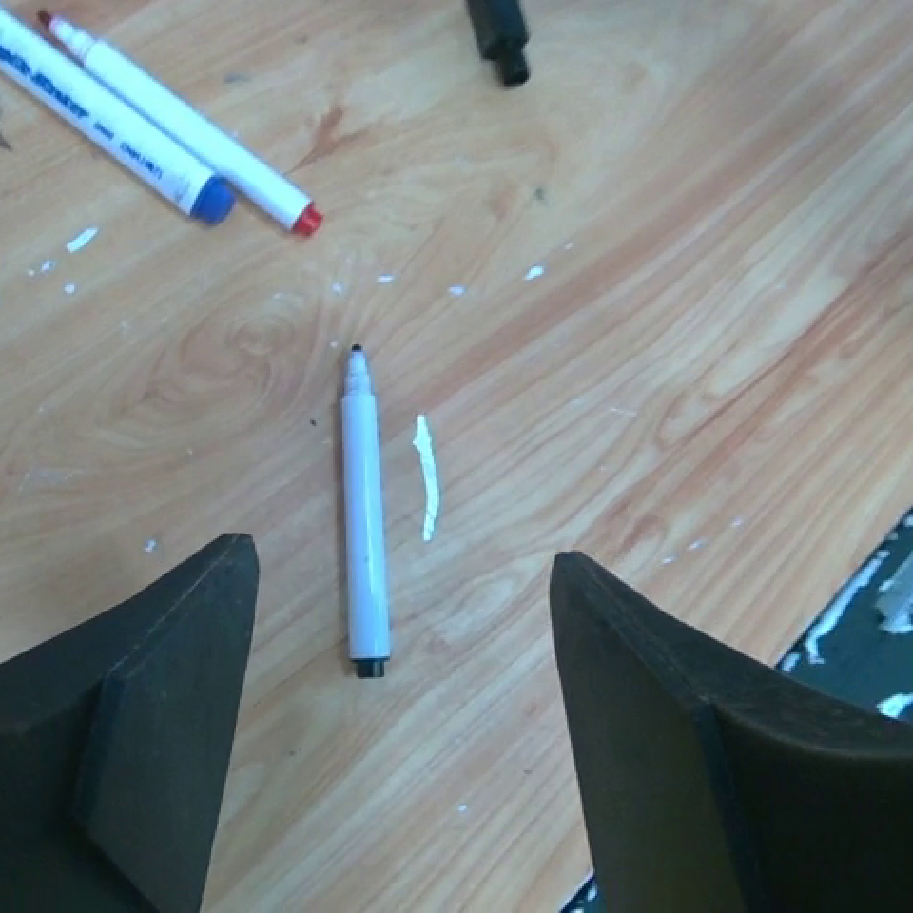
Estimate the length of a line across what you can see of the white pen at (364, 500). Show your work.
Real span: about 8.4 cm
Edges: (359, 346), (370, 675)
Span in the image = sqrt((370 - 359)^2 + (675 - 346)^2) = 329 px
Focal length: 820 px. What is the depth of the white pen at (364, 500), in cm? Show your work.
Depth = focal length * real span / span in the image = 820 * 8.4 / 329 = 20.9 cm
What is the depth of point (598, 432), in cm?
24.0
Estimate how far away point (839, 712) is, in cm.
7.8
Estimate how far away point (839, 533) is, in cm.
26.1
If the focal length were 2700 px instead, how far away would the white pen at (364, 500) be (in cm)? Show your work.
Depth = focal length * real span / span in the image = 2700 * 8.4 / 329 = 68.9 cm
